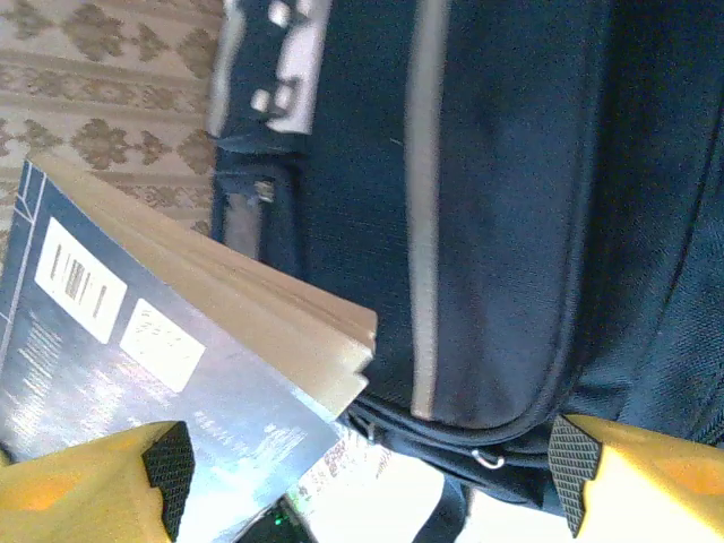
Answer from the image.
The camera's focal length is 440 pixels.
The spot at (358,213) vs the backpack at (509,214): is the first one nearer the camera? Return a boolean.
false
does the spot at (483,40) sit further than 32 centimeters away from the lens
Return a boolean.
false
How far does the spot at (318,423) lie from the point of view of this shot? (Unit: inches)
5.5 inches
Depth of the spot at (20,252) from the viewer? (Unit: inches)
5.8 inches
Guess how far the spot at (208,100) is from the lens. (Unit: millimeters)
672 millimeters
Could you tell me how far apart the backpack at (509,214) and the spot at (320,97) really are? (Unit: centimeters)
13.7 centimeters
